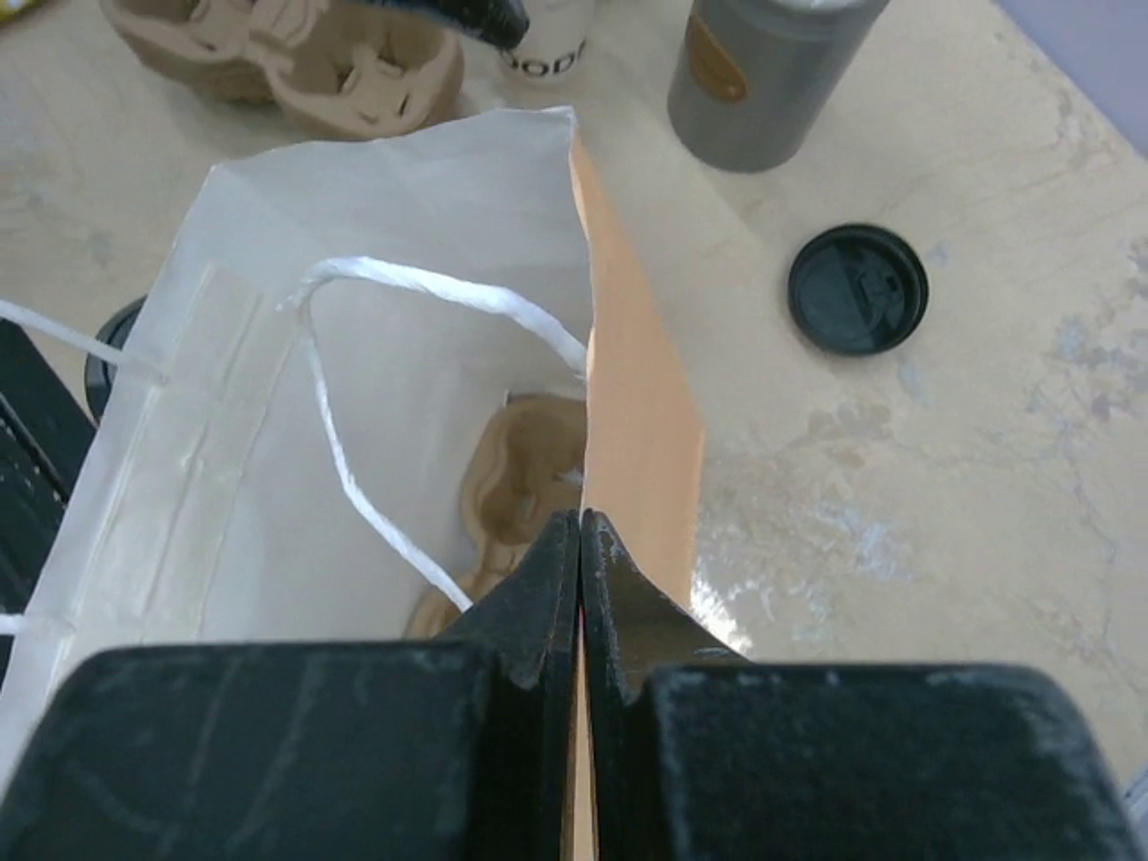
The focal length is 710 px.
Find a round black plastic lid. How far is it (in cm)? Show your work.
Position in the image: (858, 282)
Endpoints: (790, 289), (926, 289)
Span in the image = 926 − 790 = 136 px
Physical span ≈ 9.1 cm
Distance = focal length × physical span / span in the image = 710 × 9.1 / 136 = 47.5 cm
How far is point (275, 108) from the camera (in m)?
0.490
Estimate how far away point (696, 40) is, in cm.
41.4
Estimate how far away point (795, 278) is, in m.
0.479
